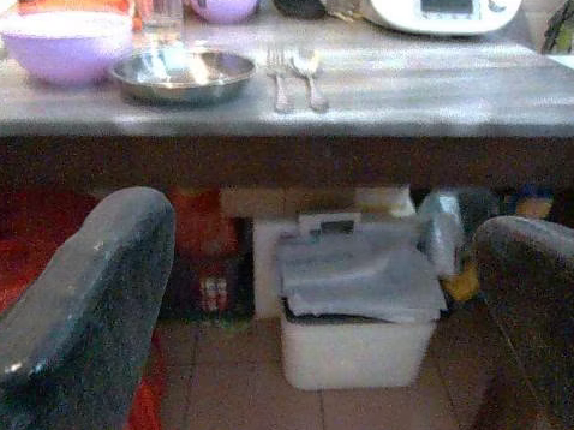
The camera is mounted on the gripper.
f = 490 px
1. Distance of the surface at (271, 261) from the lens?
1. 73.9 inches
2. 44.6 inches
2. 44.6 inches
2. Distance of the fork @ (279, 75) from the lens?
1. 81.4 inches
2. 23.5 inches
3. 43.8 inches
2. 23.5 inches
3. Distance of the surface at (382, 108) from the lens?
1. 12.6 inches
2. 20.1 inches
2. 20.1 inches
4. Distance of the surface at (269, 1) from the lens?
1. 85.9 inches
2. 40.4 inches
2. 40.4 inches
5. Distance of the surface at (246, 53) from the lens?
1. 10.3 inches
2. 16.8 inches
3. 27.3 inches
3. 27.3 inches
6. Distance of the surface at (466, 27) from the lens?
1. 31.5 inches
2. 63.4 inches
1. 31.5 inches
